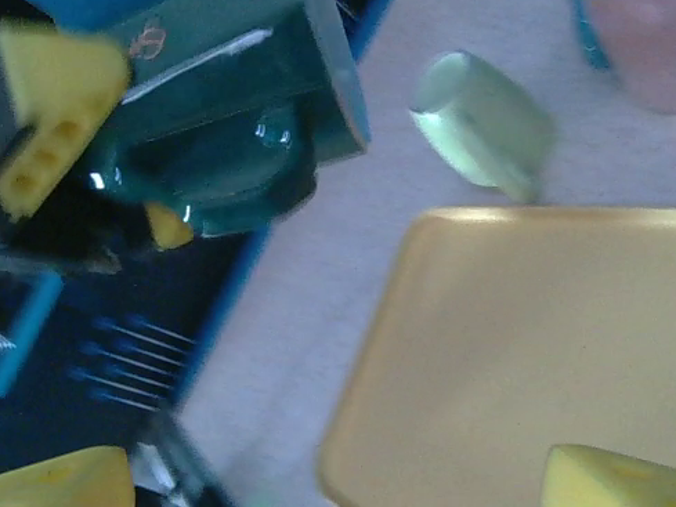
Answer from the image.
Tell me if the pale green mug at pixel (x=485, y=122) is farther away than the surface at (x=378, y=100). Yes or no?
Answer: no
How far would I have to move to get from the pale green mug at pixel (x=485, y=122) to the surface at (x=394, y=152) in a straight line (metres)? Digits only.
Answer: 0.207
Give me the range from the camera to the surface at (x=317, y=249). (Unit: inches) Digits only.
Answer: 24.9
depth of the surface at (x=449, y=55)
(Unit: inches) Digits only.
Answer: 16.4
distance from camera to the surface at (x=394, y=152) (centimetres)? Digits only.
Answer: 60.3
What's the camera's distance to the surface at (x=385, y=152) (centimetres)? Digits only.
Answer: 61.7
